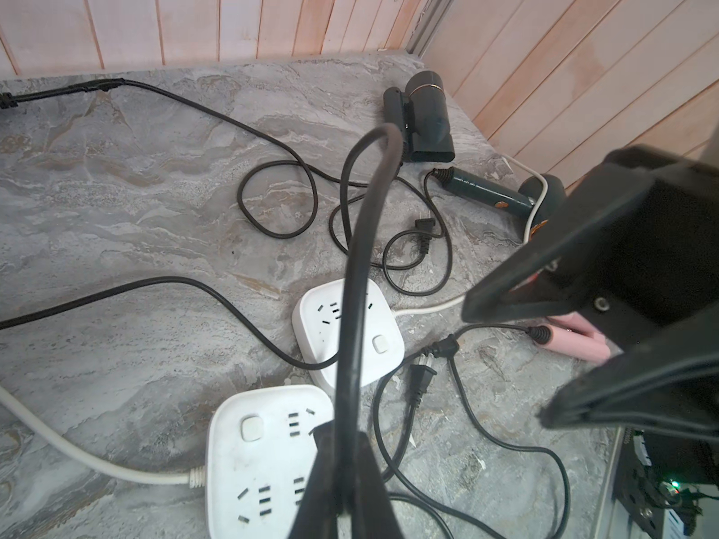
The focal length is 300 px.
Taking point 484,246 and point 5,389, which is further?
point 484,246

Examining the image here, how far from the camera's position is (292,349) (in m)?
0.28

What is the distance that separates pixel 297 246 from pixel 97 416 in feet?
0.69

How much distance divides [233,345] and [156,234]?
120 mm

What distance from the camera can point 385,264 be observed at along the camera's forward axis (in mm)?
363

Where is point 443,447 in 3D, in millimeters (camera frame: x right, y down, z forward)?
(84, 169, 308)

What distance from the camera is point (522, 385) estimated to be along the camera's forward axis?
39.6 cm

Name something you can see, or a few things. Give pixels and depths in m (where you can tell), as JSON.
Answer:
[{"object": "black cord", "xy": [370, 195]}, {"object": "dark dryer", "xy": [493, 196], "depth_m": 0.507}]

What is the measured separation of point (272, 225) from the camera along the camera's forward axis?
12.97 inches

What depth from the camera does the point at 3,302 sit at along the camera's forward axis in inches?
7.93

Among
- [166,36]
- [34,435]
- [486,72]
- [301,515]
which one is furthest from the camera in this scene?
[486,72]

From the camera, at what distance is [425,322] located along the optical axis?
1.204 ft

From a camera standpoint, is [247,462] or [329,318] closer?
[247,462]

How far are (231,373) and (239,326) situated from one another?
0.04m

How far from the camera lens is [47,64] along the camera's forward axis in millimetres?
299

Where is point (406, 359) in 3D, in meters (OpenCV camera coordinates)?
(0.050, 0.091, 0.327)

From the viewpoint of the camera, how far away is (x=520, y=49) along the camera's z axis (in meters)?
0.61

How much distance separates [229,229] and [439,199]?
324 mm
